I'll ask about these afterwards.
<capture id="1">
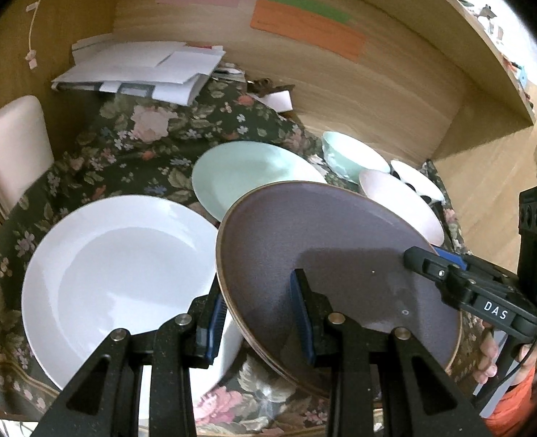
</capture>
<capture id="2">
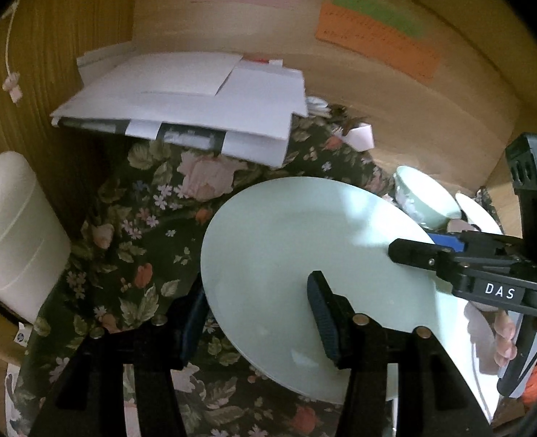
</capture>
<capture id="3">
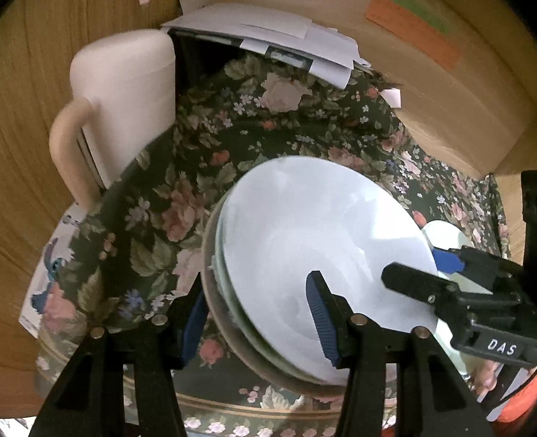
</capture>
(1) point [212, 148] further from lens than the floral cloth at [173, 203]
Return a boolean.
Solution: true
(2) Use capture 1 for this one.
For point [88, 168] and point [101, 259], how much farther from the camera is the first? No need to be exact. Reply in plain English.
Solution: 0.06 m farther.
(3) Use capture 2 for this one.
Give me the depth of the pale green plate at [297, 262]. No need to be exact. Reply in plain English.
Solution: Depth: 0.15 m.
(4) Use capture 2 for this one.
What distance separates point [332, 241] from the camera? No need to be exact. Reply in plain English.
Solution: The depth is 0.17 m.
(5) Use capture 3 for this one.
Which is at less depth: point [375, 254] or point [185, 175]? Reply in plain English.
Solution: Looks like point [375, 254].
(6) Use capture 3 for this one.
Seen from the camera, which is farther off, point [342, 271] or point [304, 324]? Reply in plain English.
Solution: Looks like point [342, 271].
